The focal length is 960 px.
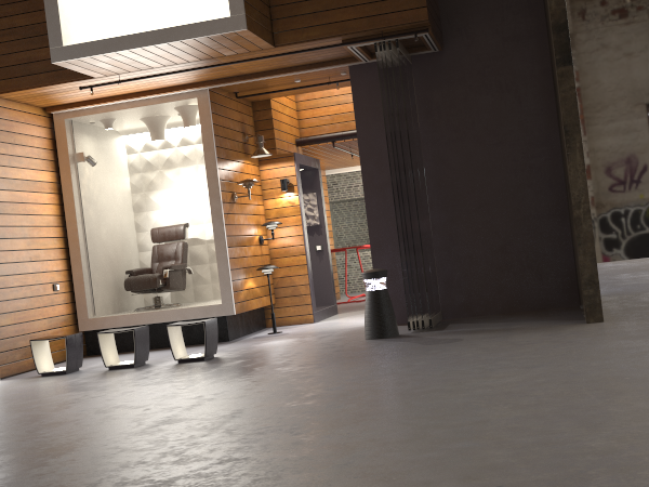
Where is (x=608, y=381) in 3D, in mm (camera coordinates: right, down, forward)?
(1605, 780, 5376)

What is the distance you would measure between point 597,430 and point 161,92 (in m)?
8.21

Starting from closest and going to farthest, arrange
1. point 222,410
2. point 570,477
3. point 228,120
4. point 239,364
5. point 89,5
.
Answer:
point 570,477 → point 222,410 → point 239,364 → point 89,5 → point 228,120

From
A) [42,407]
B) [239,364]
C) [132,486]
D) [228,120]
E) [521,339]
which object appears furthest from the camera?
[228,120]

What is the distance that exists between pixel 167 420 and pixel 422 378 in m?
1.71

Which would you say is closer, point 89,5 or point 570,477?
point 570,477

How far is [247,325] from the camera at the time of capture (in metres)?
12.2

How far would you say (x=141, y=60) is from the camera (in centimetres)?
969

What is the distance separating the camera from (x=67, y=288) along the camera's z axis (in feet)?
38.4

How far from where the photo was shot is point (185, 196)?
13.2 metres

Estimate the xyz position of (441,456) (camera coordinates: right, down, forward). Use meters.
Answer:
(0.50, 0.90, 4.02)

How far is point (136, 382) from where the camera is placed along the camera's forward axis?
27.2ft

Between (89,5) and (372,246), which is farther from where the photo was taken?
(372,246)

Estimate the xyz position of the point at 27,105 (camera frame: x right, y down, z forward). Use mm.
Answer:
(-3476, -1614, 11314)

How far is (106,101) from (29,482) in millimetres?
7549

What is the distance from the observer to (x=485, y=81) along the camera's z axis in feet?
35.2

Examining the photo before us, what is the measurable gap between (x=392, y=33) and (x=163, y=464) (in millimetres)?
6242

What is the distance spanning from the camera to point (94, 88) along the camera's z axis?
10.8m

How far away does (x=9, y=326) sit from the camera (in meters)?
10.4

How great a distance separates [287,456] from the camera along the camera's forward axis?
442 centimetres

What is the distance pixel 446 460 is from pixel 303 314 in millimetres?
8996

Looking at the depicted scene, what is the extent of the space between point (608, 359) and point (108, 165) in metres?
8.30

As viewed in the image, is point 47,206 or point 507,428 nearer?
point 507,428
